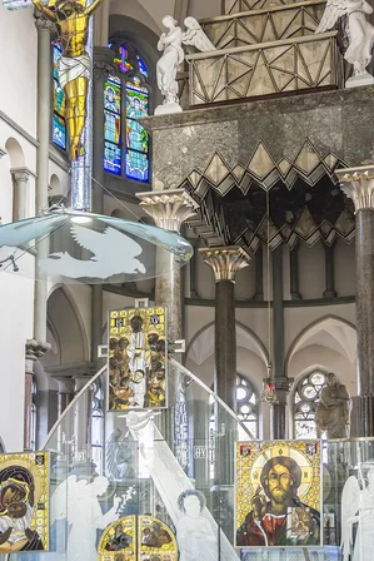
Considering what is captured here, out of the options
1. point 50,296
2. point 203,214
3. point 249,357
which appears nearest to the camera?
point 203,214

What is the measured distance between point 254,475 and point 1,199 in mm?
10280

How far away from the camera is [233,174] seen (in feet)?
57.8

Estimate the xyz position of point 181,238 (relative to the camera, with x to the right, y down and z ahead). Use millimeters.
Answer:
(-50, -420, 11592)

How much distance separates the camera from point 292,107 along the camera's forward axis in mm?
17431

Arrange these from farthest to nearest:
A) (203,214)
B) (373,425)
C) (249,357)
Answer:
(249,357) > (203,214) > (373,425)

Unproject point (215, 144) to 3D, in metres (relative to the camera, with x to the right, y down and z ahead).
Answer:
(0.45, -2.10, 17.88)

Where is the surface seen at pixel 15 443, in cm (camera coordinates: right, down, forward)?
(-290, 277, 1970)

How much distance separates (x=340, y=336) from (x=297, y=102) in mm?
10998

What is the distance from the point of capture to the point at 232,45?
60.8 ft

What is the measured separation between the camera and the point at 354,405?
16.5 m

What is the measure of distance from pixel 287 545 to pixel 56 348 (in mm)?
13734

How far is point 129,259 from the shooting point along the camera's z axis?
1274cm

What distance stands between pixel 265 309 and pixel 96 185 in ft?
17.5

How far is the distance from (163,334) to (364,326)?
15.6 ft

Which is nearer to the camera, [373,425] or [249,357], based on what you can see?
[373,425]

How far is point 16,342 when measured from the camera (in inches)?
786

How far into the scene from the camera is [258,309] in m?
26.8

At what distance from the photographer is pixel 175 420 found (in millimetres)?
12649

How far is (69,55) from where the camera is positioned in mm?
11374

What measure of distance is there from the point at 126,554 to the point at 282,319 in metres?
15.0

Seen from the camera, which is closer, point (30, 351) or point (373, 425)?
point (373, 425)

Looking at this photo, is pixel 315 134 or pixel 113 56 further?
pixel 113 56
